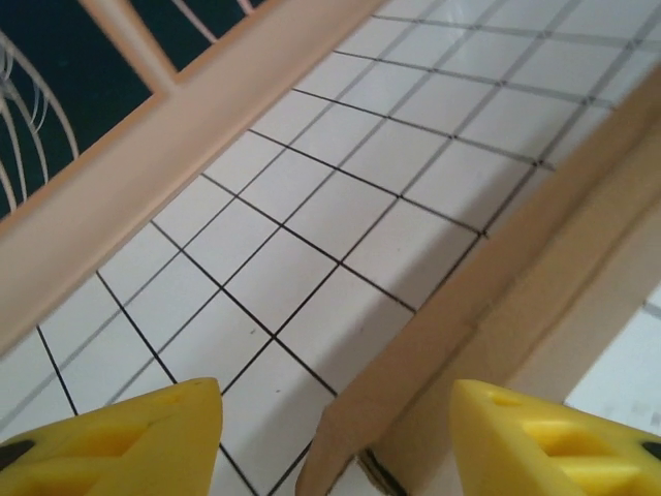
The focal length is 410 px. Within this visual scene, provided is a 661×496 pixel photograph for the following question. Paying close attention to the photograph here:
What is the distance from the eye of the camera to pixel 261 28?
0.610 meters

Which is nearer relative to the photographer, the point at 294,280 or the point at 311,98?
the point at 294,280

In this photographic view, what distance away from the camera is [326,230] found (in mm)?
455

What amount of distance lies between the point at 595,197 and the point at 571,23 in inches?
18.87

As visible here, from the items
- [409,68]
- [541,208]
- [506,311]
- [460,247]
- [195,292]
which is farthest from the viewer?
[409,68]

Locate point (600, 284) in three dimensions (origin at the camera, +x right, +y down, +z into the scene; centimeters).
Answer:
(12.1, 1.5, 18.0)

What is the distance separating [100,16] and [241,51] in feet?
0.623

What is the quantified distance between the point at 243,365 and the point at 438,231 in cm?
23.0

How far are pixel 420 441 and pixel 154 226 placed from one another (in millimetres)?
515

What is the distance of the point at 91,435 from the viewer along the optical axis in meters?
0.069

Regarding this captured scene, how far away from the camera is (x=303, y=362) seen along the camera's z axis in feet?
1.229

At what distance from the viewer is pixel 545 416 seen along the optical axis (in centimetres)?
7.2

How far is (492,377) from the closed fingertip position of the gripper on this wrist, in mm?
89

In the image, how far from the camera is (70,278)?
56.5 cm

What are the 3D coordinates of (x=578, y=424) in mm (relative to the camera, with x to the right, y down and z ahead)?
(44, 30, 71)

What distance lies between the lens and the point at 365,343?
0.364 metres

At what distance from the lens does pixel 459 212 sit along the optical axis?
1.335ft

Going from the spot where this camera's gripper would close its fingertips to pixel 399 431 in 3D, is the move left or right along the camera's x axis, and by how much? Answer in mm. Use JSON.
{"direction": "right", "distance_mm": 23}

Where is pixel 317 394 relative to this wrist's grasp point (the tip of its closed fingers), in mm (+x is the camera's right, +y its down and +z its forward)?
(-11, 90, 258)

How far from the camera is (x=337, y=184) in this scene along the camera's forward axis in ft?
1.606

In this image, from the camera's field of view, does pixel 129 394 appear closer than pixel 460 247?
No

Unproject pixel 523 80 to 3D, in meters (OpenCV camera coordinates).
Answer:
(0.231, -0.202, 0.481)

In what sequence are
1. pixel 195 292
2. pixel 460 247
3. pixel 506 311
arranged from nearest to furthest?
pixel 506 311, pixel 460 247, pixel 195 292

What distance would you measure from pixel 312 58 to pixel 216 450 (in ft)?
2.249

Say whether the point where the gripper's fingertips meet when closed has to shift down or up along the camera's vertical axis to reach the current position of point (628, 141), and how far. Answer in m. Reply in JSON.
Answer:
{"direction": "up", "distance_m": 0.080}

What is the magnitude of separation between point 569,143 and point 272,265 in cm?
33.2

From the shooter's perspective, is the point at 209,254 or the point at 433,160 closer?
the point at 433,160
